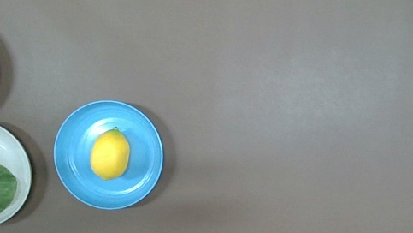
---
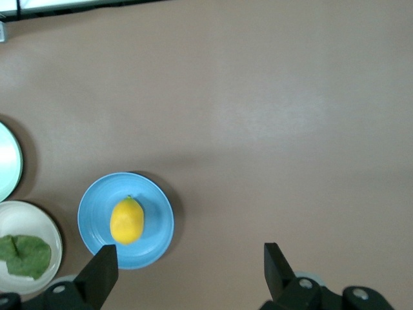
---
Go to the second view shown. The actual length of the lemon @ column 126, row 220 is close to 9 cm.
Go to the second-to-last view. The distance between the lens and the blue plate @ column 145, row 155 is 62 cm.
